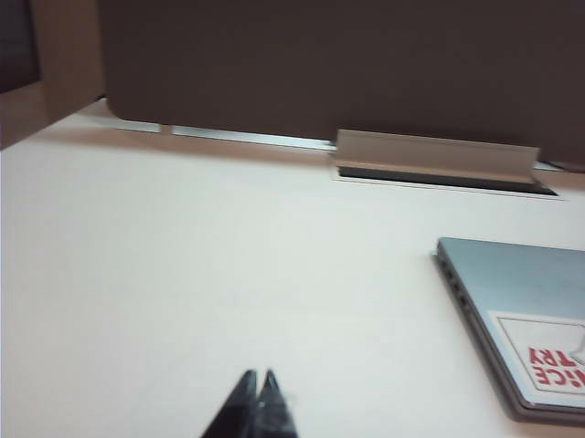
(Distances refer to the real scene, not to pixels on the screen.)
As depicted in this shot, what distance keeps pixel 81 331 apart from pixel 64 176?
325 millimetres

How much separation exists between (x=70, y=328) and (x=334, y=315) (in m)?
0.213

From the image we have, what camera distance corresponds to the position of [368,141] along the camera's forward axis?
74.6 centimetres

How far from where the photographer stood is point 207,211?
522 millimetres

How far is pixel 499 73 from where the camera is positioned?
708mm

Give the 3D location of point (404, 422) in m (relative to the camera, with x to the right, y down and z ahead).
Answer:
(0.069, 0.136, 0.278)

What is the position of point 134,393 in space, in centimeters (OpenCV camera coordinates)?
(-11.0, 11.6, 27.8)

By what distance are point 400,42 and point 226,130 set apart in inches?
13.36

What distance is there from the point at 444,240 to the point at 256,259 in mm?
213

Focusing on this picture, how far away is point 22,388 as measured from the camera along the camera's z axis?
27.3 centimetres

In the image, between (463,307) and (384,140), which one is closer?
(463,307)

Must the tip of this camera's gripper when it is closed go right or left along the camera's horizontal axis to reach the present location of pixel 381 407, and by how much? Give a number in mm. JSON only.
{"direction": "right", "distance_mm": 65}

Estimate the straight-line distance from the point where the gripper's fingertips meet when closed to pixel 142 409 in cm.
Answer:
21.4

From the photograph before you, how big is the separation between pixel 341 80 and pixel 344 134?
3.59 inches

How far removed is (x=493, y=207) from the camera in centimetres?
62.4

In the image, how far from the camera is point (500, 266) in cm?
43.2

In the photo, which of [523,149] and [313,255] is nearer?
[313,255]

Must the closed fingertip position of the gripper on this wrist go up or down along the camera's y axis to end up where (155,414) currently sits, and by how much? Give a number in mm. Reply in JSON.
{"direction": "down", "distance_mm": 87}

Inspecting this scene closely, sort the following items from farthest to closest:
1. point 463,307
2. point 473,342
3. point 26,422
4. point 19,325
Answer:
point 463,307
point 473,342
point 19,325
point 26,422

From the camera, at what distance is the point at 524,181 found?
0.751 meters

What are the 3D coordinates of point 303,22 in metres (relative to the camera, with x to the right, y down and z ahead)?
(0.006, -0.317, 0.667)

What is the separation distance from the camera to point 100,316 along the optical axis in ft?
1.115

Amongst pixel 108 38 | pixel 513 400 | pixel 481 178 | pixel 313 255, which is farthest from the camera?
pixel 481 178

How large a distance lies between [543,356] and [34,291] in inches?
16.48

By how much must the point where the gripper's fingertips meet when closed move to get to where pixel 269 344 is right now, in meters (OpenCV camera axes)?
(-0.015, 0.061, 0.235)

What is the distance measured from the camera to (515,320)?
355 mm
